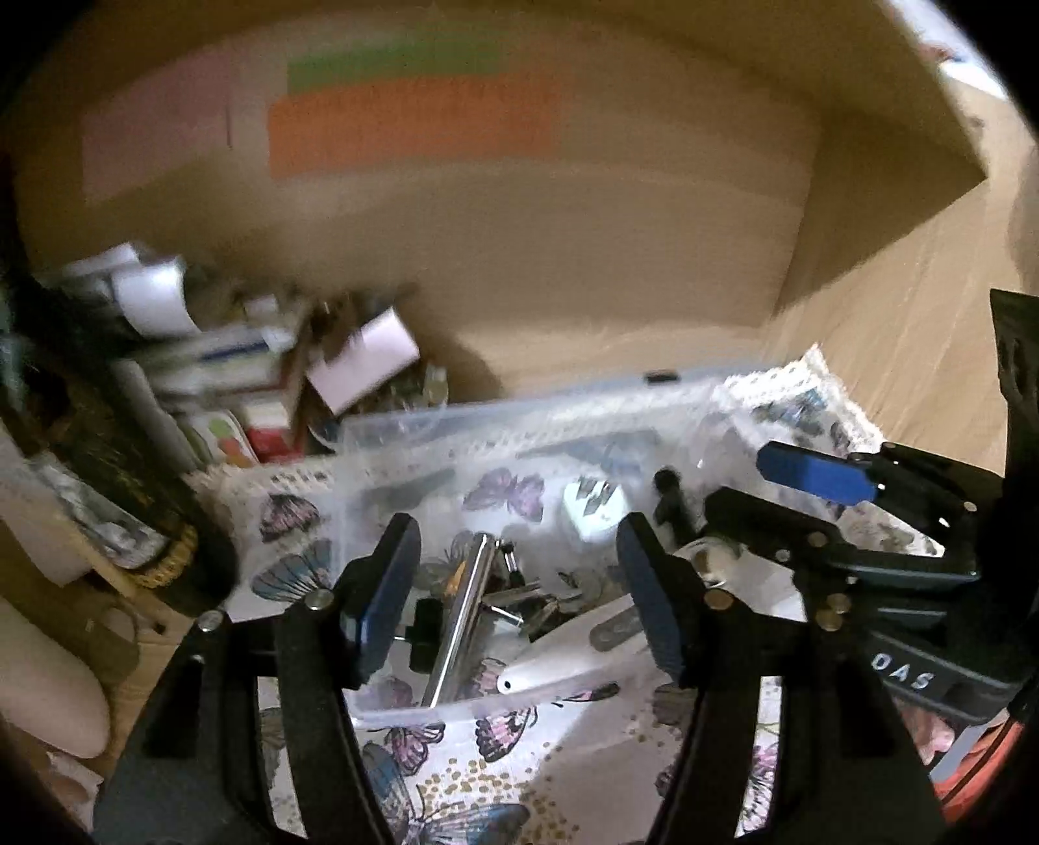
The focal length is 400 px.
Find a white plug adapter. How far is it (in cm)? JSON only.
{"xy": [595, 514], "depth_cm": 23.0}
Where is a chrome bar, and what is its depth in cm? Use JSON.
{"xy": [462, 618], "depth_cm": 18.1}
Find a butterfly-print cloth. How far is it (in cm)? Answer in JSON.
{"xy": [286, 527], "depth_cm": 22.0}
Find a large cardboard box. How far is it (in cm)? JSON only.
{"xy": [520, 228], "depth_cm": 28.3}
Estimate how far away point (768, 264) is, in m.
0.368
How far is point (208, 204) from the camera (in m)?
0.185
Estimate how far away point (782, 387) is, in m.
0.371
